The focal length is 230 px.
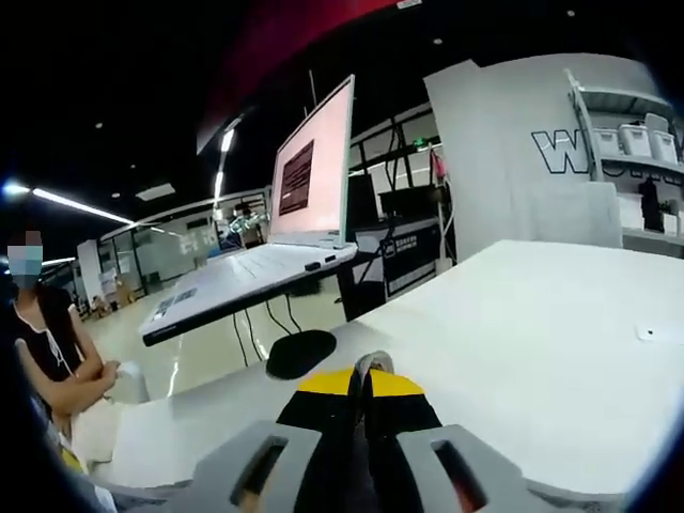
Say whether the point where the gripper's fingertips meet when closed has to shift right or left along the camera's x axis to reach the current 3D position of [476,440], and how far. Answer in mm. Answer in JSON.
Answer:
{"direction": "right", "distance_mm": 27}

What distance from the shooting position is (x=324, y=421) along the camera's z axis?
63 millimetres

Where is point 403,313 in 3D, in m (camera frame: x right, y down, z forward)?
(0.082, 0.075, 0.358)

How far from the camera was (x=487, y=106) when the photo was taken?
1.593m

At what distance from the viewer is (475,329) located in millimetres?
265

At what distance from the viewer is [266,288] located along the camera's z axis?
20.6 centimetres

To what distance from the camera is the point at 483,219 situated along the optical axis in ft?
6.715

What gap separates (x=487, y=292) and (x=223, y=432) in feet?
1.461

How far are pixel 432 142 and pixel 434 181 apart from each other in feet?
3.516

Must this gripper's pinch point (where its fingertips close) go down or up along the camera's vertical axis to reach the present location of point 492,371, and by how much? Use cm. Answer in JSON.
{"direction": "down", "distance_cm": 5.1}

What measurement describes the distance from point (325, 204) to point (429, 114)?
138.50 inches

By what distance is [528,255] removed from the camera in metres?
0.497

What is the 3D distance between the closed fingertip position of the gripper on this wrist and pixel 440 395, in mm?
106

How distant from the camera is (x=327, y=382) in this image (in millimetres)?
91

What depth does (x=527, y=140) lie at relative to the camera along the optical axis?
145.0 cm

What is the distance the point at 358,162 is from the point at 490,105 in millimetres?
2826

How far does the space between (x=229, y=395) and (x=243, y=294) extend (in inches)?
5.44

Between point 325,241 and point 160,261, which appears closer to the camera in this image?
point 325,241

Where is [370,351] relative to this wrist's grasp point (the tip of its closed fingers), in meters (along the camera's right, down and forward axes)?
(0.011, 0.051, 0.148)

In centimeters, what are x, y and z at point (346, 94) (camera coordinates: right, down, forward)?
(-0.9, -23.1, 23.6)

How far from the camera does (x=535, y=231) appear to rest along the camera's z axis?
5.450 feet

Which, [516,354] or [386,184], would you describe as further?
[386,184]

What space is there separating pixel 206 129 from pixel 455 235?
2495mm

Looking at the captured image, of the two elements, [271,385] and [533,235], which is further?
[533,235]

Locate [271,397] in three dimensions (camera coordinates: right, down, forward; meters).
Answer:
(-0.090, 0.143, 0.209)

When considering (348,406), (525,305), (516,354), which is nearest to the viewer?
(348,406)

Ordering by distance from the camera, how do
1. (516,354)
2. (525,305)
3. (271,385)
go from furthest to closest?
(525,305)
(271,385)
(516,354)
